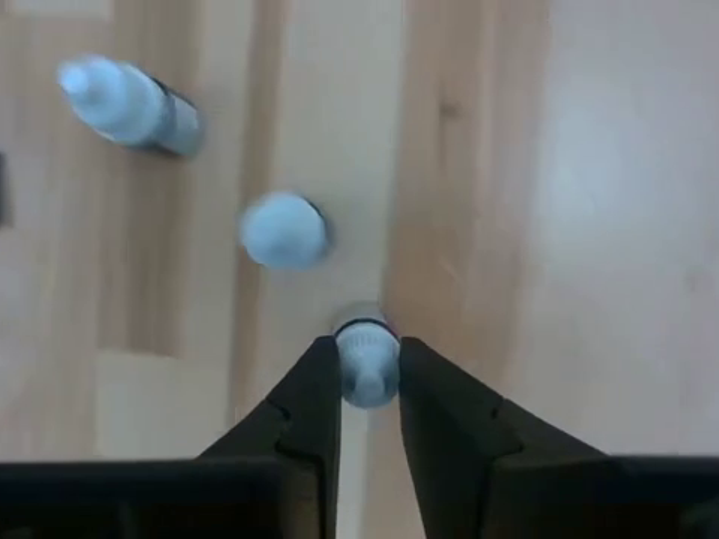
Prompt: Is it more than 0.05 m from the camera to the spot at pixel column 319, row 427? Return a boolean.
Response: True

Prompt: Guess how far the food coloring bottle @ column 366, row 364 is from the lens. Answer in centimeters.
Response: 10 cm.

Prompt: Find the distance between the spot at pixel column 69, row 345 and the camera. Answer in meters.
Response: 0.15 m.

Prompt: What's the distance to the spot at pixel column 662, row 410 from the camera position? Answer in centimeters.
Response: 14 cm.

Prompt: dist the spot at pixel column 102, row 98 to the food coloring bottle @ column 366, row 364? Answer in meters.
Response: 0.08 m.

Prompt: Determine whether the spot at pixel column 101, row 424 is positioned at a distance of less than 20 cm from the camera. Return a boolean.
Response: True

